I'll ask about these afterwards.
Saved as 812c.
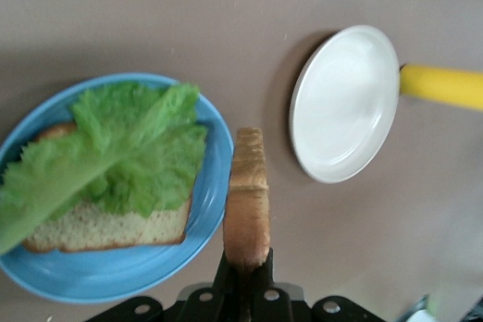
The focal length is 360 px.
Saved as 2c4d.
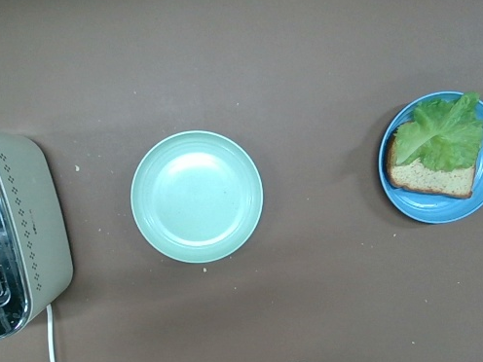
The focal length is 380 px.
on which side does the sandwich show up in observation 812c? left
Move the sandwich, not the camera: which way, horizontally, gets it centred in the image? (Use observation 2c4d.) left
